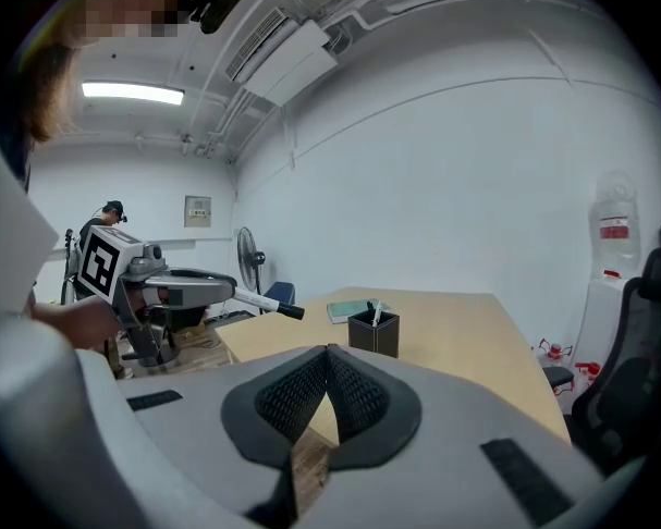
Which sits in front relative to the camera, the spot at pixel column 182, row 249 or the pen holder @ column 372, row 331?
the pen holder @ column 372, row 331

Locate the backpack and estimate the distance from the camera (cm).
This photo doesn't show any backpack.

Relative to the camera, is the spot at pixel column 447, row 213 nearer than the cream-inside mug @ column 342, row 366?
I don't see the cream-inside mug anywhere in the frame.

